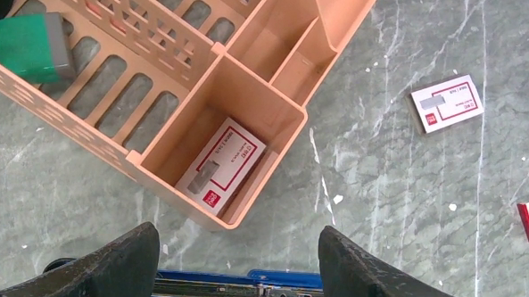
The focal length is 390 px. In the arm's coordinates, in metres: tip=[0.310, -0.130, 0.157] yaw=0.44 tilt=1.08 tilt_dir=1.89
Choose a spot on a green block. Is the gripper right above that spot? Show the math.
Green block: pixel (24, 38)
Going straight down, the gripper lands at: (201, 243)
Error right in the image ≈ -0.127 m
Error up in the image ≈ 0.133 m
Image right, in the arm's axes = (cos(yaw), sin(yaw)) = (cos(0.44), sin(0.44)) = (0.905, 0.426)
Image up, in the arm's axes = (-sin(yaw), cos(yaw)) = (-0.426, 0.905)
Move = error right × image right + error up × image up = -0.127 × (0.905, 0.426) + 0.133 × (-0.426, 0.905) = (-0.172, 0.066) m
Target = tip + move = (0.310, -0.130) + (-0.172, 0.066) = (0.138, -0.064) m
Distance to move = √((-0.172)² + 0.066²) = 0.184 m
Lined up (within 0.02 m)? 0.184 ≥ 0.02, so no
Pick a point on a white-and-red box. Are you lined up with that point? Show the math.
White-and-red box: pixel (221, 166)
Going straight down, the gripper lands at: (201, 243)
Error right in the image ≈ 0.012 m
Error up in the image ≈ 0.056 m
Image right, in the arm's axes = (cos(yaw), sin(yaw)) = (cos(0.44), sin(0.44)) = (0.905, 0.426)
Image up, in the arm's axes = (-sin(yaw), cos(yaw)) = (-0.426, 0.905)
Move = error right × image right + error up × image up = 0.012 × (0.905, 0.426) + 0.056 × (-0.426, 0.905) = (-0.013, 0.056) m
Target = tip + move = (0.310, -0.130) + (-0.013, 0.056) = (0.297, -0.074) m
Distance to move = √((-0.013)² + 0.056²) = 0.057 m
Lined up (within 0.02 m)? 0.057 ≥ 0.02, so no
